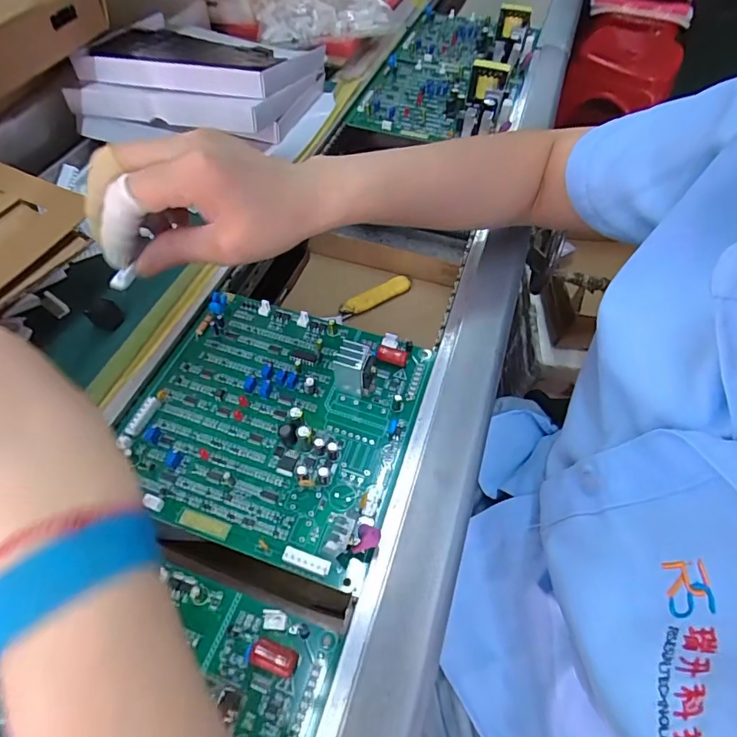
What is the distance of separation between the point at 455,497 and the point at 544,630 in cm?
12.5

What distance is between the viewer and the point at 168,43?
508 millimetres

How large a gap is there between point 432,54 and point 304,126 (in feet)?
0.934

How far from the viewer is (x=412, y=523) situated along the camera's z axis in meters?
0.284

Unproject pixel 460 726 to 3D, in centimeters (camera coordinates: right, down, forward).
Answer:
(6.5, 25.3, 35.0)

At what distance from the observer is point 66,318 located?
37.4 centimetres

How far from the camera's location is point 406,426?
331 millimetres

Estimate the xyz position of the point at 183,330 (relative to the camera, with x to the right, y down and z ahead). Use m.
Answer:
(-0.144, -0.030, 0.374)

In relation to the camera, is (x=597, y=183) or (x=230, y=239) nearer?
(x=230, y=239)

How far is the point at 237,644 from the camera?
0.258 m

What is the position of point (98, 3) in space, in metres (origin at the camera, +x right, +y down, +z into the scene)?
(-0.246, -0.333, 0.423)

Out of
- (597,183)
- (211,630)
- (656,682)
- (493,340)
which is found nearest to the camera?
(656,682)

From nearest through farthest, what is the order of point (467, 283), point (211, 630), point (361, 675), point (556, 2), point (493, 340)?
point (361, 675), point (211, 630), point (493, 340), point (467, 283), point (556, 2)

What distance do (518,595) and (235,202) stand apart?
0.317 metres

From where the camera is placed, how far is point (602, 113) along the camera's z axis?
61.13 inches

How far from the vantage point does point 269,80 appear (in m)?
0.423

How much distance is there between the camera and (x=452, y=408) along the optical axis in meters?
0.330

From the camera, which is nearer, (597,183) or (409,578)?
(409,578)

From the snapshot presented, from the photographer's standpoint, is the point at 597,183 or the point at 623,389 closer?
the point at 623,389

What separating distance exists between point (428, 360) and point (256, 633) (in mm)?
205

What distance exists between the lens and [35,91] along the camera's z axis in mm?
443

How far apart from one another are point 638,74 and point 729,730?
1.901m

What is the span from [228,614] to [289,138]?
0.430 m
